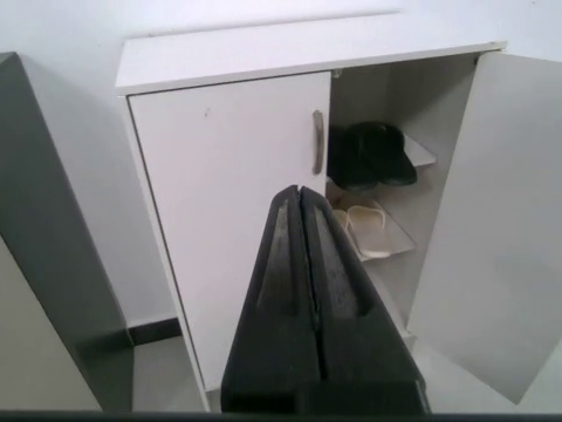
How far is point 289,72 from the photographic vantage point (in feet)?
1.451

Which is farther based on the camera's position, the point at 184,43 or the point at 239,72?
the point at 184,43

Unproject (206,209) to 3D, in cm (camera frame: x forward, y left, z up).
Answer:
(51.1, 10.1, 0.2)

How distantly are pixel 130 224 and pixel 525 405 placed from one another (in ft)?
3.165

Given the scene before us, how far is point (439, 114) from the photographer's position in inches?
24.93

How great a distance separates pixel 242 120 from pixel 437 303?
1.762 ft

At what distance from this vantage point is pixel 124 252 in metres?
0.824

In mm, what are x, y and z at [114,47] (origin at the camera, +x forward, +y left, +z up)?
(606, 270, 264)

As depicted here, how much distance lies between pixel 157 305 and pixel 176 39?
625 mm

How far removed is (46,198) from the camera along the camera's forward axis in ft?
1.925

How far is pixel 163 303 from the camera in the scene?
931 millimetres

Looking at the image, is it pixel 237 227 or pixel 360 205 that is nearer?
pixel 237 227

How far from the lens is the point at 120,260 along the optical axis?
832 mm

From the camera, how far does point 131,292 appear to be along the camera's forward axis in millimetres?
888

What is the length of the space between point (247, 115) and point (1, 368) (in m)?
0.543

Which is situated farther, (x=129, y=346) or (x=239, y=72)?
(x=129, y=346)

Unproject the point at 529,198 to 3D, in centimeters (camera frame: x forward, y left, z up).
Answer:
(54.3, -34.9, 1.7)

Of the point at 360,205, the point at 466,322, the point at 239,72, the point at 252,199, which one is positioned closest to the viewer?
the point at 239,72

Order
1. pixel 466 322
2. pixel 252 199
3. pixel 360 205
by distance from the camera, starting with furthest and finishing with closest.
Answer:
pixel 360 205, pixel 466 322, pixel 252 199

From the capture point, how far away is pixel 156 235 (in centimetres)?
50.9

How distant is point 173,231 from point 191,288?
11.8 cm

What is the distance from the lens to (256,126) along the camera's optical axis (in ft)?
1.533

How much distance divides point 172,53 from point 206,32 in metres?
0.137
